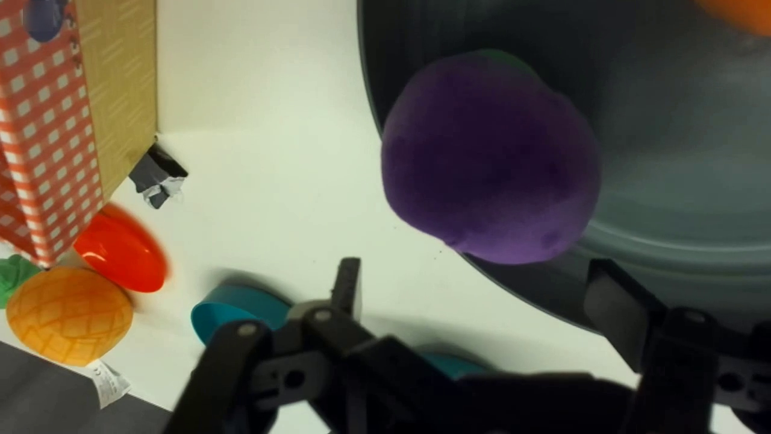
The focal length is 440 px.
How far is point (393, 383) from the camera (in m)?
0.085
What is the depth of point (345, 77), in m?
0.213
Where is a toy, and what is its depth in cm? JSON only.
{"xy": [491, 156], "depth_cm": 13.5}
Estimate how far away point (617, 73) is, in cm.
16.7
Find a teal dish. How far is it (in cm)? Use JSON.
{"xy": [241, 307], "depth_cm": 33.2}
